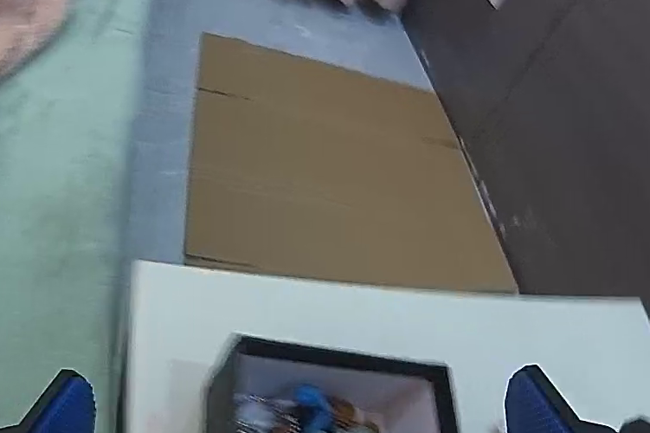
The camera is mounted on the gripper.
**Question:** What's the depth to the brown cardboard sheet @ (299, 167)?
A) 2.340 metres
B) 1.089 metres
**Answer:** B

